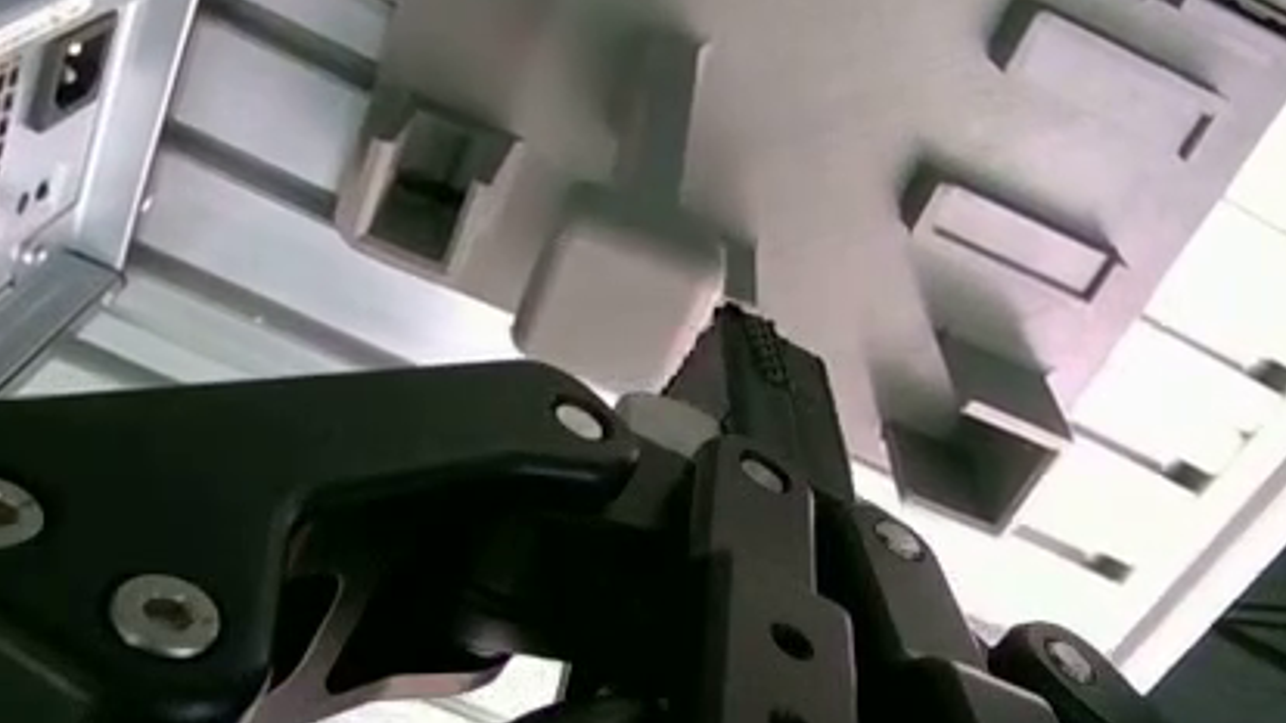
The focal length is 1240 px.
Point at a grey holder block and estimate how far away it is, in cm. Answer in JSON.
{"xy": [427, 181], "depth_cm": 32.1}
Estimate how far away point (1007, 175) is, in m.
0.324
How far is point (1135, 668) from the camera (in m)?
0.417
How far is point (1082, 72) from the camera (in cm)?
30.0
